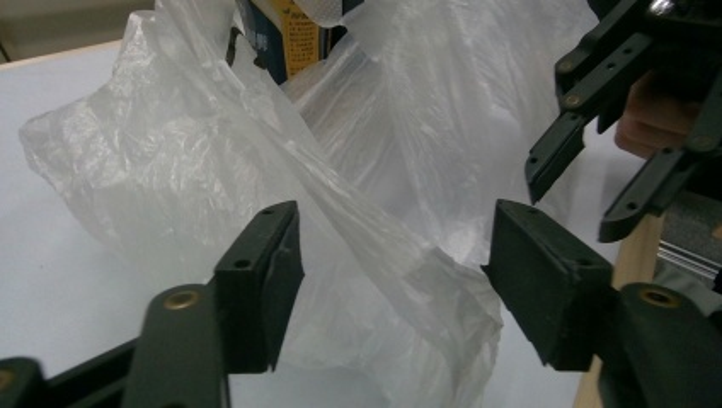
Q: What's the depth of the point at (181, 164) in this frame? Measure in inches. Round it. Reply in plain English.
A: The point at (181, 164) sits 6 in from the camera.
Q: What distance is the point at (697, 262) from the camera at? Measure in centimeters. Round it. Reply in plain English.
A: The point at (697, 262) is at a depth of 117 cm.
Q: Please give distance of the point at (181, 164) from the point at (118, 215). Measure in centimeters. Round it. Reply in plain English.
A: The real-world distance between the point at (181, 164) and the point at (118, 215) is approximately 3 cm.
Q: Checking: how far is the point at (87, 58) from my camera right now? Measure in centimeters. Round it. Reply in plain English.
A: The distance between the lens and the point at (87, 58) is 37 cm.
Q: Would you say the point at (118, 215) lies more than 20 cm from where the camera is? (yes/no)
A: No
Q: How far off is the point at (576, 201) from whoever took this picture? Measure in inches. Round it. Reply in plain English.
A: In camera coordinates, the point at (576, 201) has a depth of 11 in.
